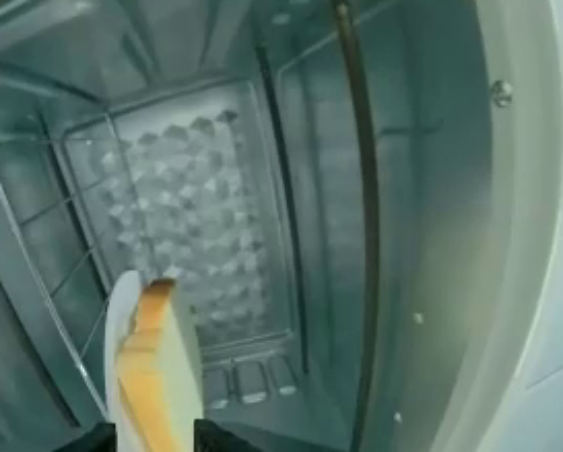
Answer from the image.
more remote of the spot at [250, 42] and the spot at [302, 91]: spot at [302, 91]
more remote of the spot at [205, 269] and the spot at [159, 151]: spot at [205, 269]
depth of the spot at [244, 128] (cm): 29.0
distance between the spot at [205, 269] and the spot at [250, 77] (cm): 19.1
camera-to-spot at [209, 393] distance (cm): 30.5
